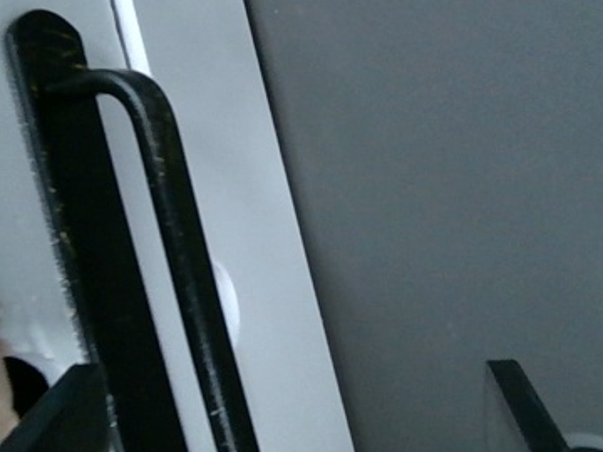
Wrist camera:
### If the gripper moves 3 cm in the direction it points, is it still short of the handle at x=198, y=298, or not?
Nope.

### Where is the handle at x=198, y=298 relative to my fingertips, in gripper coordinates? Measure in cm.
left 2.9, up 2.2, forward 1.9

